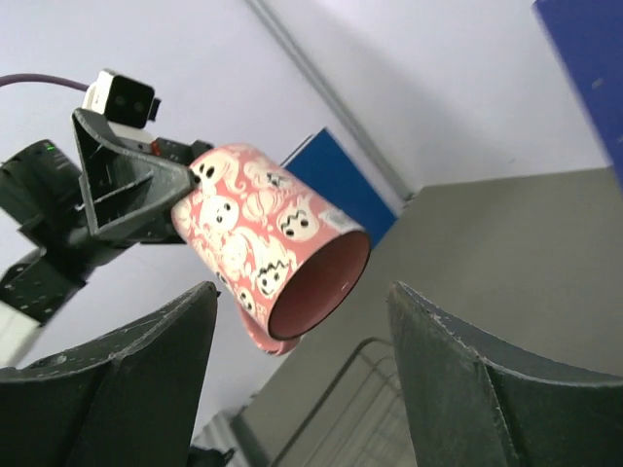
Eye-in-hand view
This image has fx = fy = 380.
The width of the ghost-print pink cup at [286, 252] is 7.6 centimetres.
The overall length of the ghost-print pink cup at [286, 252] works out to 11.6 centimetres.
